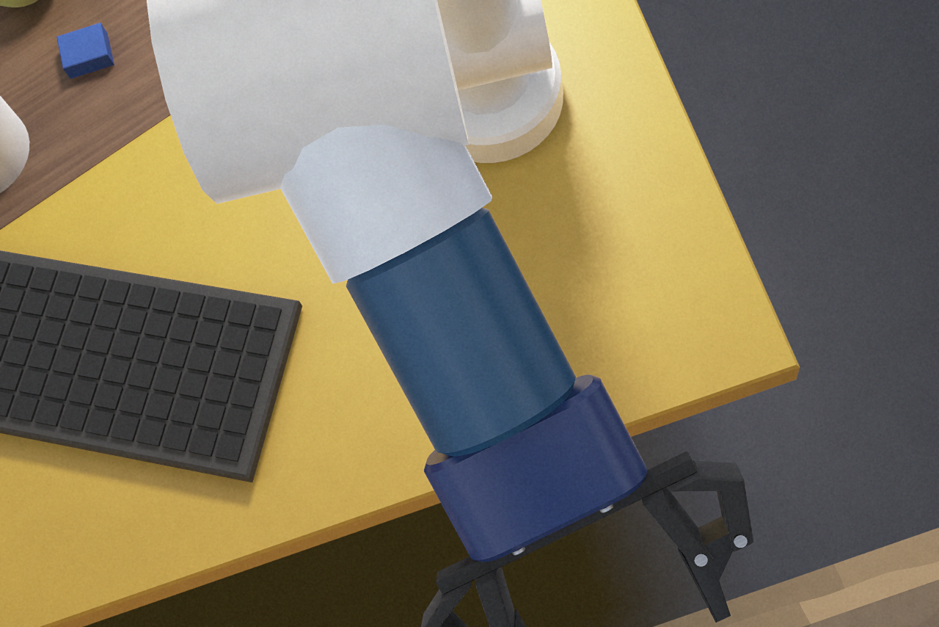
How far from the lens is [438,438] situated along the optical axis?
1.535 ft

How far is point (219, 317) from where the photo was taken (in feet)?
3.156

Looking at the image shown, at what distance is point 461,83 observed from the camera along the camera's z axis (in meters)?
0.915

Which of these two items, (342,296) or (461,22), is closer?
(461,22)

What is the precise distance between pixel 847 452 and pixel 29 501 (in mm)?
1027

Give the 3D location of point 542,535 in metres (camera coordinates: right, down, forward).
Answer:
(0.025, 0.076, 0.475)

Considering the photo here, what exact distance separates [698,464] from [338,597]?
122.8 cm

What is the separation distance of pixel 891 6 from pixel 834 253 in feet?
1.226

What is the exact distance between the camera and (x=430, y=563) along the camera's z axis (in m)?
1.658

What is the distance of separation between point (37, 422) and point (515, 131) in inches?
15.23

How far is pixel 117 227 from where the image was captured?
40.11 inches

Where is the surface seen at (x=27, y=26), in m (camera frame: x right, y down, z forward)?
(-0.351, -0.228, 1.095)

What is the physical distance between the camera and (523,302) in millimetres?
462

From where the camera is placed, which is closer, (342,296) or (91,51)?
(342,296)

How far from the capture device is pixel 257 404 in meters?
0.938

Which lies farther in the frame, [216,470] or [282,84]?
[216,470]

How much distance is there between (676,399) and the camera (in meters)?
0.918
